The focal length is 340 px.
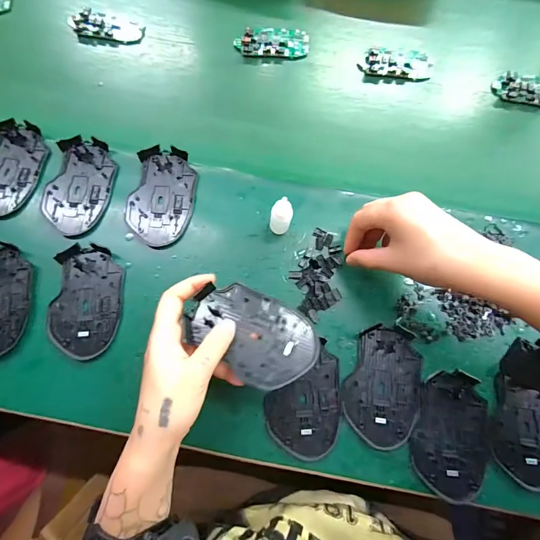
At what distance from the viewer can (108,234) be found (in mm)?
379

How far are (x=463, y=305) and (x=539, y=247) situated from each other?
4.60 inches

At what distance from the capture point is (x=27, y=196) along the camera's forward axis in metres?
0.385

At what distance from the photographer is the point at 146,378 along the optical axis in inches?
10.84

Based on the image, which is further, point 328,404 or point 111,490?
point 328,404

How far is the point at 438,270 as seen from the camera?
267mm

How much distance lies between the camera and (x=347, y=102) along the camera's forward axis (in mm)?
436

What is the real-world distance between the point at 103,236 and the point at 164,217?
0.071m

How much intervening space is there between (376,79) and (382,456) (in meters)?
0.457

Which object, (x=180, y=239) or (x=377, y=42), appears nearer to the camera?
(x=180, y=239)

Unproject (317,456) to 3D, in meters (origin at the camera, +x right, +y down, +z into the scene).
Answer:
(0.047, 0.182, 0.342)

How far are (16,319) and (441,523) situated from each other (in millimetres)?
582

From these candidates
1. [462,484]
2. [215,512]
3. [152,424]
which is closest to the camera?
[152,424]

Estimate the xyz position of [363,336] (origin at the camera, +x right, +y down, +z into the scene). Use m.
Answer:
(0.098, 0.069, 0.365)

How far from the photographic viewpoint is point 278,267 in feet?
1.247

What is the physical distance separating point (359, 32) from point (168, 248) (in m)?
0.399

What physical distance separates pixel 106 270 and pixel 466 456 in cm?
41.3

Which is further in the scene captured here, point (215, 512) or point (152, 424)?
point (215, 512)

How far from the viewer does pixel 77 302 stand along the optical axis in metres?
0.362

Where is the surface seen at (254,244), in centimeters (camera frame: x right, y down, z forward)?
(-1.8, -3.0, 38.7)

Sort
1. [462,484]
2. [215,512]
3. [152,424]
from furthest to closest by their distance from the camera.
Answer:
[215,512] → [462,484] → [152,424]

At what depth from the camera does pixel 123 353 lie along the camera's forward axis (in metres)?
0.356

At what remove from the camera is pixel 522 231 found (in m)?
0.395
